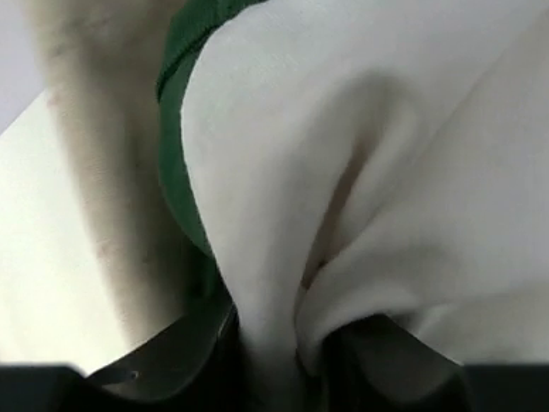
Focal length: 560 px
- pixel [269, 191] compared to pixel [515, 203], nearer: pixel [269, 191]
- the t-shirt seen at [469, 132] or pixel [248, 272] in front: pixel [248, 272]
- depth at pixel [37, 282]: 17 inches
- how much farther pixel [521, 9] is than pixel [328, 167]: 1 inch
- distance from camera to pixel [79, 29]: 6 inches
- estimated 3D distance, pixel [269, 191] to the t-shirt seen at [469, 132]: 2 inches
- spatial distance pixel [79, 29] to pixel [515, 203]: 5 inches
